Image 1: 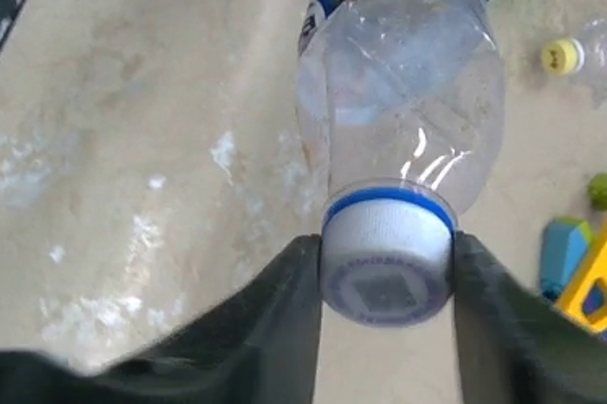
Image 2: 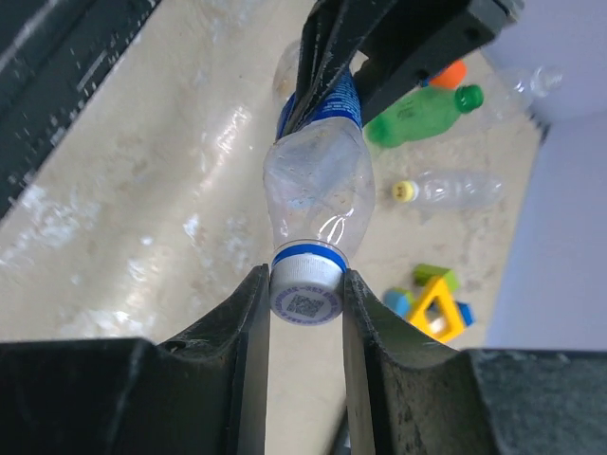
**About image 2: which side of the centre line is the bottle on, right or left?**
right

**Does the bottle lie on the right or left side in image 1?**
right

